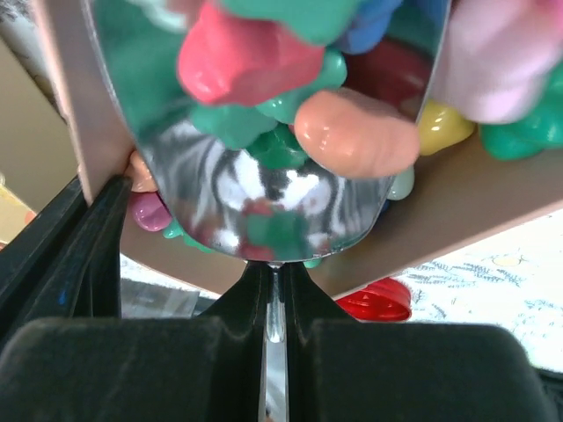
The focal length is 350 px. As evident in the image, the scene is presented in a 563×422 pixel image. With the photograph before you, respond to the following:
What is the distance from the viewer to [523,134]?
64mm

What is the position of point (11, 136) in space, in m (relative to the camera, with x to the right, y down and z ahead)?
(-0.101, -0.029, 0.128)

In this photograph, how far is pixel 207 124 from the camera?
7.9 cm

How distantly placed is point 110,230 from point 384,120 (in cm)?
10.4

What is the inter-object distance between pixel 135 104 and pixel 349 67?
43 mm

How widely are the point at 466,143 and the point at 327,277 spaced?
0.252ft

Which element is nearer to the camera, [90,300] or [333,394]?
[333,394]

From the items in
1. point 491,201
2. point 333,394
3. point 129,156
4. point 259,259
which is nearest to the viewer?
point 333,394

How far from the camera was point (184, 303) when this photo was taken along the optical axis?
1.402 feet

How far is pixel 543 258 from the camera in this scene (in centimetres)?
15.5

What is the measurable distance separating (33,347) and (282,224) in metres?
0.073

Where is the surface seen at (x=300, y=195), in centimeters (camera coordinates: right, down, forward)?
(0.5, -0.5, 9.5)

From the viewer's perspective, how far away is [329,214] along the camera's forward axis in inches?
3.88

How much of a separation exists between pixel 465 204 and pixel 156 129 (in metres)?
0.079

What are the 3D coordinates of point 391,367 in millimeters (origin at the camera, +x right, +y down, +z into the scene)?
(10, 14, 31)

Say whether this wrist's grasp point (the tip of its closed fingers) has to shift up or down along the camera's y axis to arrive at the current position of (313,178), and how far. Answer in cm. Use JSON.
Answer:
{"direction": "up", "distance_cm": 2.9}

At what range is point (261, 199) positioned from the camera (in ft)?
0.317

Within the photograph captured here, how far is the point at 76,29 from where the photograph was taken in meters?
0.067

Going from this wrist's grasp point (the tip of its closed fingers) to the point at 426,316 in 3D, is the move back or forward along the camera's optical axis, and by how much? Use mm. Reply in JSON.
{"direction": "forward", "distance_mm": 104}

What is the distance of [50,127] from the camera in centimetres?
14.4

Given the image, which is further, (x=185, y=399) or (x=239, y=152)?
(x=239, y=152)

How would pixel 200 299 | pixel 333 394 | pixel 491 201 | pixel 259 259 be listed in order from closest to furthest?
pixel 333 394 < pixel 491 201 < pixel 259 259 < pixel 200 299

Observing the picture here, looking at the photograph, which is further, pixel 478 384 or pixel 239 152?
pixel 239 152

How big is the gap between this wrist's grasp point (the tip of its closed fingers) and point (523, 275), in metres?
0.125

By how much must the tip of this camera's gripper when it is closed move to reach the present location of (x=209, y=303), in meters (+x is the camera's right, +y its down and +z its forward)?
(-0.079, 0.081, 0.238)

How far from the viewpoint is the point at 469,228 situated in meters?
0.086

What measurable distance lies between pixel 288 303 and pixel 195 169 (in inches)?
1.68
